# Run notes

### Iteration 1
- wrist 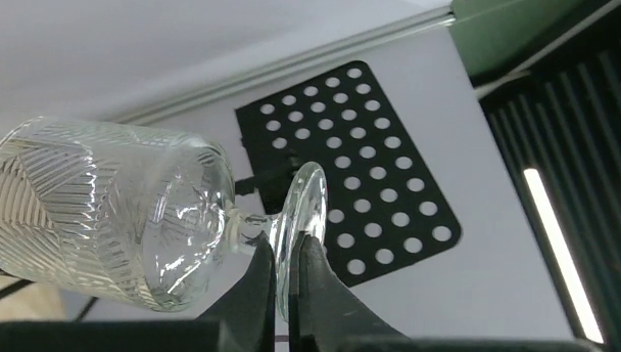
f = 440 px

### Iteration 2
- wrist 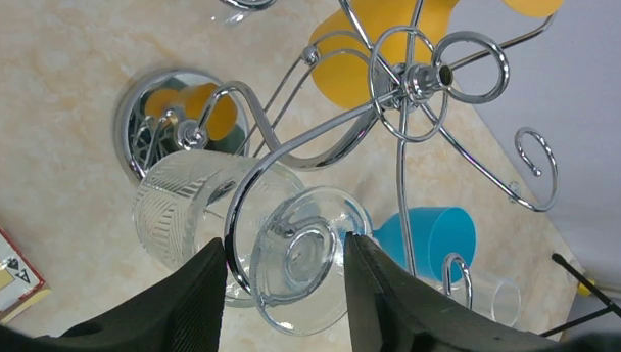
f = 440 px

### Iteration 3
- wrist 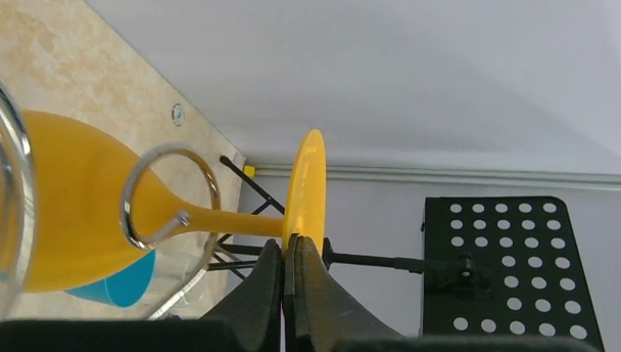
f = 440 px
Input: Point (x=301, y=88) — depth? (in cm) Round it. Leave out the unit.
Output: 74
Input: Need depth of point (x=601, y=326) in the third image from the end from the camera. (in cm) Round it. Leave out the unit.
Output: 273
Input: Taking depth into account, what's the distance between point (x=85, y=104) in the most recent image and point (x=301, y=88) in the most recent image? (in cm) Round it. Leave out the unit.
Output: 33
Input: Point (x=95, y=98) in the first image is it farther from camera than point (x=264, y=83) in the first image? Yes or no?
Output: no
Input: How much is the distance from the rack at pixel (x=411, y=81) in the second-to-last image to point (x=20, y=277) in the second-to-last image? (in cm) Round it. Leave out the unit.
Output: 36
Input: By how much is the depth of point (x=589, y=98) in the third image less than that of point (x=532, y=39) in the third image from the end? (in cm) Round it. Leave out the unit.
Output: 151
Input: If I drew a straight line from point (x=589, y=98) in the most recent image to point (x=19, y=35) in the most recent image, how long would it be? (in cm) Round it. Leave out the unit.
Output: 77
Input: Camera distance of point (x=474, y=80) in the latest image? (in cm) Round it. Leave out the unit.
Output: 66
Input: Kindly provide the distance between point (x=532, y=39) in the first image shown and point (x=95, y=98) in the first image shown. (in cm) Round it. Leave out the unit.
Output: 209
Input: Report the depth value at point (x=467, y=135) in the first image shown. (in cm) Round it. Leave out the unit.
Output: 93
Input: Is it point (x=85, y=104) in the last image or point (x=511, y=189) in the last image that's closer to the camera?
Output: point (x=85, y=104) in the last image
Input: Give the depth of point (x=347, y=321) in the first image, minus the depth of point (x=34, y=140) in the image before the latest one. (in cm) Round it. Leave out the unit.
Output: -32
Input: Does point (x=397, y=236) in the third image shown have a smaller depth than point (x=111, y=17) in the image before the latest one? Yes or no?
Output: no
